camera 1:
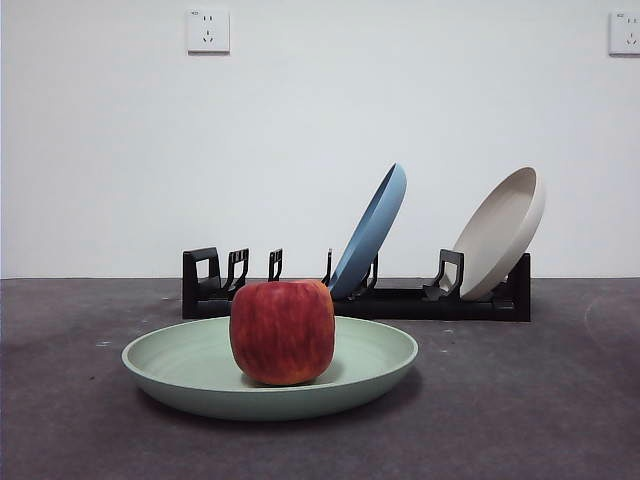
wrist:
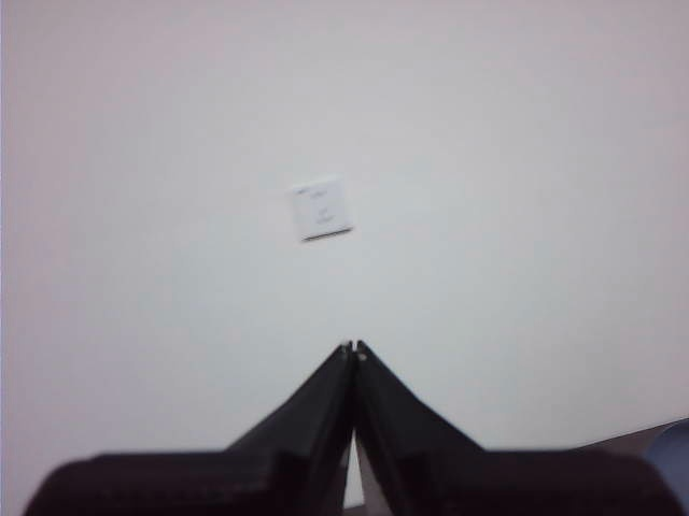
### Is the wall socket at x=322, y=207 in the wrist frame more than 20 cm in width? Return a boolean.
False

